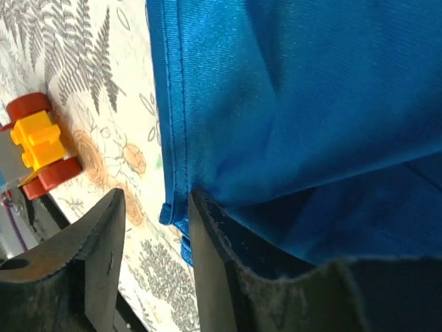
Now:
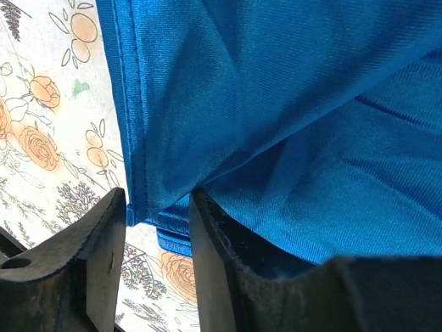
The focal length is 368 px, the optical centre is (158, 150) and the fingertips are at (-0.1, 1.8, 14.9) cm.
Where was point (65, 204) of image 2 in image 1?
[147, 258]
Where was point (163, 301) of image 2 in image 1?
out of view
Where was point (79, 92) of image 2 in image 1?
[161, 165]
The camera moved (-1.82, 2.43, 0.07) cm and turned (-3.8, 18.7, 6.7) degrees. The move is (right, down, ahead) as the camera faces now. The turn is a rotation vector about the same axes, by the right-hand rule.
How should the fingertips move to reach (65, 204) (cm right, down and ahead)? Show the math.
In image 1: (147, 258)
Lens distortion: small
With the camera's turn undone = (147, 258) rotated by (3.8, -18.7, -6.7) degrees = (35, 245)
Parallax in y = 245 - 204 = 41 px
Pixels from centre = 245 - 150 = 95 px
Depth = (focal length * move down - pixels from centre * move ahead) / parallax = (368 * 2.43 - 95 * 0.07) / 41 = (894.24 - 6.65) / 41 = 887.59 / 41 = 21.6 cm
Right of the camera = (x - centre x) * depth / focal length = (65 - 158) * 21.6 / 368 = -5.5 cm
Down from the camera = (y - centre y) * depth / focal length = (204 - 150) * 21.6 / 368 = 3.2 cm
From the fingertips = (right, down, depth) - fingertips = (-5.5, 3.2, 21.6) - (-0.1, 1.8, 14.9) = (-5.4, 1.4, 6.7) cm
Between the fingers? no
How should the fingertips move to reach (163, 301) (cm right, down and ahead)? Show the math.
In image 1: out of view, so can't triangulate
Depth: about 21.1 cm
Right of the camera = (x - centre x) * depth / focal length = (163 - 158) * 21.1 / 368 = 0.3 cm
Down from the camera = (y - centre y) * depth / focal length = (301 - 150) * 21.1 / 368 = 8.7 cm
From the fingertips = (right, down, depth) - fingertips = (0.3, 8.7, 21.1) - (-0.1, 1.8, 14.9) = (0.4, 6.9, 6.2) cm
Between the fingers? no
